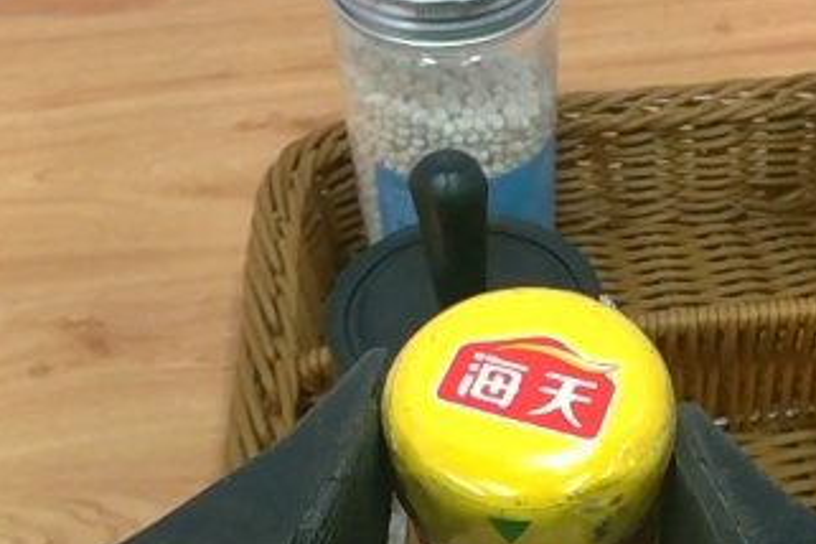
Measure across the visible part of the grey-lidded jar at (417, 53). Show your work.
Physical size: about 5.4 cm
Edge pixels: (340, 60), (555, 42)
Size in pixels = sqrt((555 - 340)^2 + (60 - 42)^2) = 216 px
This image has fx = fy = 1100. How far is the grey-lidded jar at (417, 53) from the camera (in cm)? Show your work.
Distance = focal length * physical size / size in pixels = 1100 * 5.4 / 216 = 27.5 cm
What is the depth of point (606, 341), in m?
0.126
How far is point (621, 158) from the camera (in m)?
0.387
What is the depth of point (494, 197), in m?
0.302
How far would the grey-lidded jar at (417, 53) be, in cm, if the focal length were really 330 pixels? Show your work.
Distance = focal length * physical size / size in pixels = 330 * 5.4 / 216 = 8.3 cm
